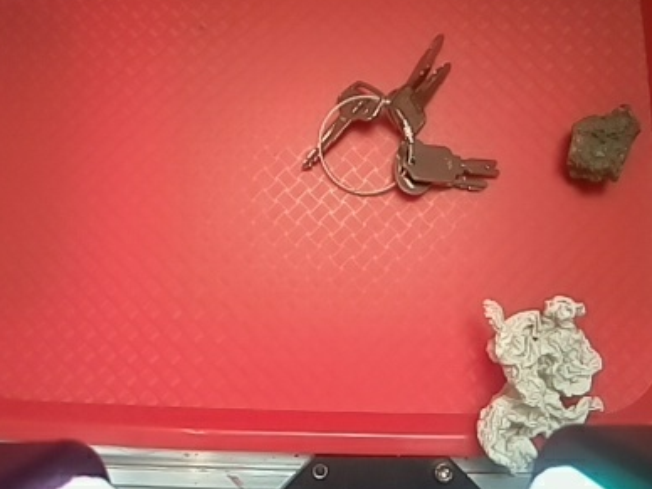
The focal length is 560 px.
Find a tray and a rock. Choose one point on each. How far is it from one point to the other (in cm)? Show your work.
Tray: pixel (128, 304), depth ~ 29.0 cm
Rock: pixel (602, 145), depth ~ 27.2 cm
Gap across the image ~ 25.5 cm
Depth gap = 29.0 - 27.2 = 1.8 cm
Total distance = sqrt(gap across the image**2 + depth gap**2) = sqrt(25.5**2 + 1.8**2) = 25.6 cm
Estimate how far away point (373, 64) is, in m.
0.30
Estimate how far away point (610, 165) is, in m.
0.27
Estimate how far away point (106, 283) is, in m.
0.29
